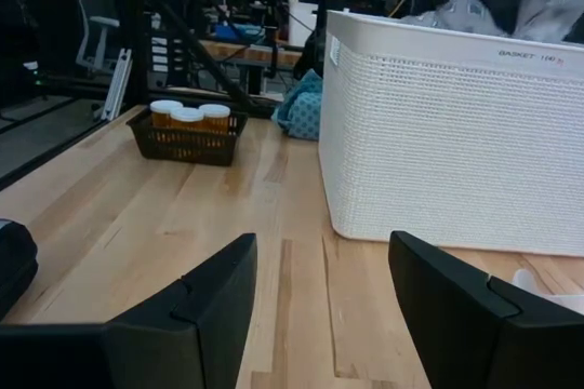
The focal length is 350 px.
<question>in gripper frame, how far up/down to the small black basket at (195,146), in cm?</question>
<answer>Down: 5.3 centimetres</answer>
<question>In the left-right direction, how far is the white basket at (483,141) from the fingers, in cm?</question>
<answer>Right: 16.2 centimetres</answer>
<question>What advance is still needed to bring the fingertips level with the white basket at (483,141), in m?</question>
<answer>0.224 metres</answer>
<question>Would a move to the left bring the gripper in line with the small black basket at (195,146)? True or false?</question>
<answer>True</answer>
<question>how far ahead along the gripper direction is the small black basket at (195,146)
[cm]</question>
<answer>38.2 centimetres</answer>
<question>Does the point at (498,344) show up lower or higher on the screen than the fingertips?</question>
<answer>Lower</answer>
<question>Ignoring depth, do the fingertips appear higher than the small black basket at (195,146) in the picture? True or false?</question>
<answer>False</answer>
